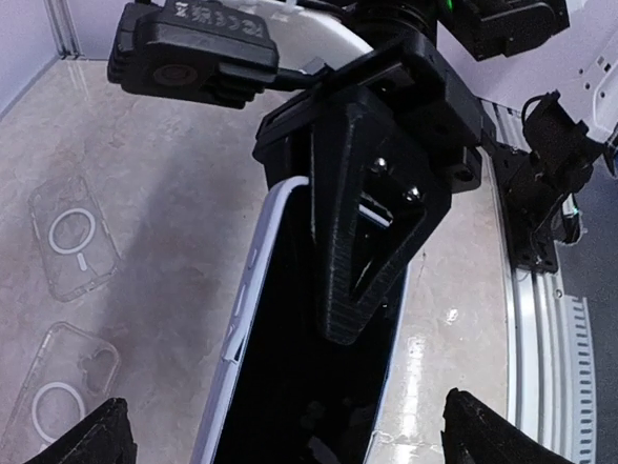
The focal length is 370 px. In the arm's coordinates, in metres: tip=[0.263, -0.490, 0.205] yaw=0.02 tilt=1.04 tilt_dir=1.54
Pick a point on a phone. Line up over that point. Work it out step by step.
Phone: at (289, 417)
Where the gripper would land: (282, 426)
Error right in the picture ~ 0.003 m
Error up in the picture ~ 0.003 m
Picture right, in the arm's axes = (cos(yaw), sin(yaw)) = (cos(0.02), sin(0.02)) = (1.000, 0.020)
Picture up, in the arm's axes = (-sin(yaw), cos(yaw)) = (-0.020, 1.000)
Move = error right * picture right + error up * picture up = 0.003 * (1.000, 0.020) + 0.003 * (-0.020, 1.000) = (0.003, 0.003) m
New position = tip + move = (0.263, -0.490) + (0.003, 0.003) = (0.266, -0.487) m
Length of the move = sqrt(0.003**2 + 0.003**2) = 0.004 m
Already lined up (within 0.02 m)? 0.004 < 0.02, so yes
